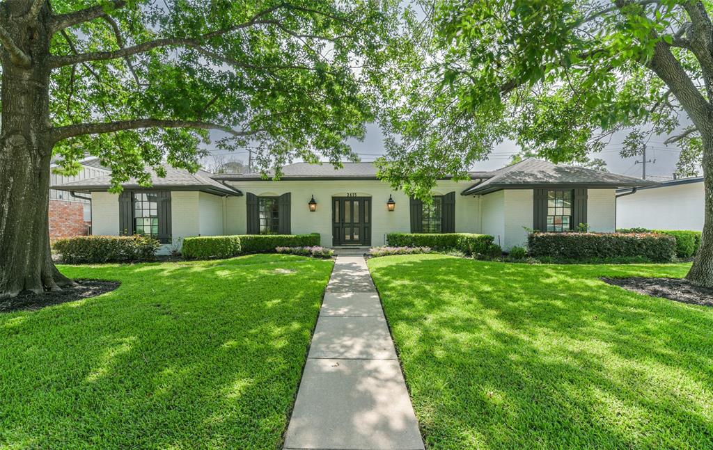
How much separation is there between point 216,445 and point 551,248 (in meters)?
10.3

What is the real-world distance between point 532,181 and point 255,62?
9422 mm

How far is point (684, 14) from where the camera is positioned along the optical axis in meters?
6.25

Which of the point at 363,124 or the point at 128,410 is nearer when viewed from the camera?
the point at 128,410

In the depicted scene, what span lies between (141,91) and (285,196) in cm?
630

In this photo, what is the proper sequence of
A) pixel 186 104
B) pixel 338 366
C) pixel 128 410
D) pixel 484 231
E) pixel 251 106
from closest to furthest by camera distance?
pixel 128 410, pixel 338 366, pixel 186 104, pixel 251 106, pixel 484 231

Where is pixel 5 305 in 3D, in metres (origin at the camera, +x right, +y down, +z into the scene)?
(-5.34, 1.23, 4.05)

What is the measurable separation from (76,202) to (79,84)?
10671 mm

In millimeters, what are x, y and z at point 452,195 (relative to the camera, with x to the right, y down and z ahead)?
(4278, -1307, 11898)

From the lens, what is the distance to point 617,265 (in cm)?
765

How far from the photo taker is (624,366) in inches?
94.4

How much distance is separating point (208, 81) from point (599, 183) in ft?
41.0

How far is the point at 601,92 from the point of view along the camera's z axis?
326 cm

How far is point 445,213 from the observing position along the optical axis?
11914mm

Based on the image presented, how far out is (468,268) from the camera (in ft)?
23.0

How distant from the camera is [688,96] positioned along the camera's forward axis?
17.2 feet

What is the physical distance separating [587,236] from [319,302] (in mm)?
9240

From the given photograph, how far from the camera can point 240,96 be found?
600cm

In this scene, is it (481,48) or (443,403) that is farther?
(481,48)

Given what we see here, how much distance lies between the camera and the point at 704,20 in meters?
4.90

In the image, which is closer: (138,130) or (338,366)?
(338,366)

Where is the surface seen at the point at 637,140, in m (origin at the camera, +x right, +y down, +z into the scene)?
(9.34, -2.80, 8.85)

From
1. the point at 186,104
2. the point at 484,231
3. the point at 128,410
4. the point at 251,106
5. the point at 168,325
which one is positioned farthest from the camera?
the point at 484,231
